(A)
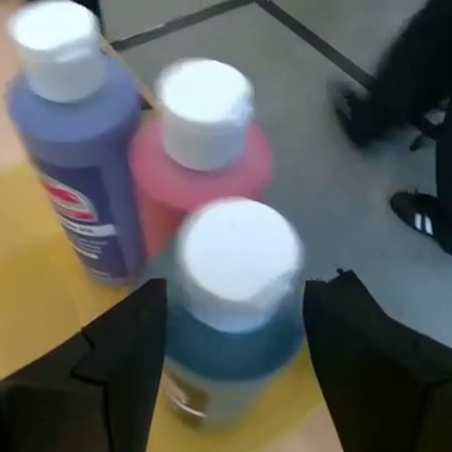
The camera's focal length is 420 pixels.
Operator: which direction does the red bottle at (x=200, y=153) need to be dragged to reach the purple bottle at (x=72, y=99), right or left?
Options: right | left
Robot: left
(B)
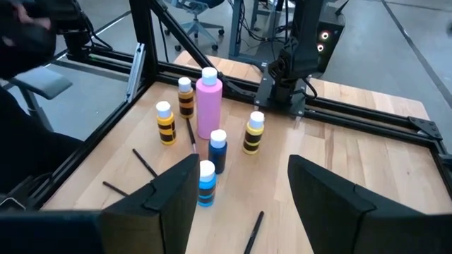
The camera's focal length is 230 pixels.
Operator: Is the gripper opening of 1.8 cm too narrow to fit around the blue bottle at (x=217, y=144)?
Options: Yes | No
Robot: Yes
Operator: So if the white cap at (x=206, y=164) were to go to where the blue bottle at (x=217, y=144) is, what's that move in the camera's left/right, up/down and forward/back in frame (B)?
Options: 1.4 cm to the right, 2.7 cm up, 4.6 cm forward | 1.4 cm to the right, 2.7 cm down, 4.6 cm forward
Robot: 1.4 cm to the right, 2.7 cm up, 4.6 cm forward
